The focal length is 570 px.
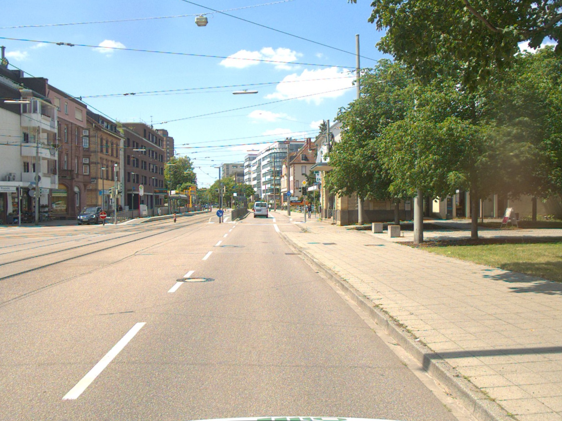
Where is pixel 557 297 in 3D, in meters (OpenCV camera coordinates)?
(3.94, 1.18, 8.15)

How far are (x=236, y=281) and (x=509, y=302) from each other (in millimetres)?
5564

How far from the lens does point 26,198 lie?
56882 millimetres

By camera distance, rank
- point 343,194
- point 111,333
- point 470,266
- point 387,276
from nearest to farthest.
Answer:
point 111,333 → point 387,276 → point 470,266 → point 343,194

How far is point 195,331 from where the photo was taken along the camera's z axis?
22.6 feet

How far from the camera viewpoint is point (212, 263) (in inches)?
605

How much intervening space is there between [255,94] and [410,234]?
1633 cm

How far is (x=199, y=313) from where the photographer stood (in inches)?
319

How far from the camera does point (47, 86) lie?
205 ft

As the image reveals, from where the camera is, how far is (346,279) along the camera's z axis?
37.4 ft

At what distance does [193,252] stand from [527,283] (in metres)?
12.1

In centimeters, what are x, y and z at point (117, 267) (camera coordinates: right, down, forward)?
(-431, 144, 1490)

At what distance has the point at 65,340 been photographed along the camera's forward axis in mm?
6504

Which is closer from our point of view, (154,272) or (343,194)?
(154,272)

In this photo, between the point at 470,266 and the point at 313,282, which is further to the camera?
the point at 470,266

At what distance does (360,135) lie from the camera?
1382 inches

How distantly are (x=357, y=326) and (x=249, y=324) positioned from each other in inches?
55.0

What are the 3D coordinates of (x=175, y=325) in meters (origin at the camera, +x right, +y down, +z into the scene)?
(-1.35, 1.41, 7.26)

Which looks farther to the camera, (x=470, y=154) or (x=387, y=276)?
(x=470, y=154)

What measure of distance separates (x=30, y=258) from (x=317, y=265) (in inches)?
367

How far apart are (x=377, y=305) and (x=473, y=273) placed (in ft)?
13.0

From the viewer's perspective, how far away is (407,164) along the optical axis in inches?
917

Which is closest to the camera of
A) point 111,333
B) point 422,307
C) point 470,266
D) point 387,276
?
point 111,333
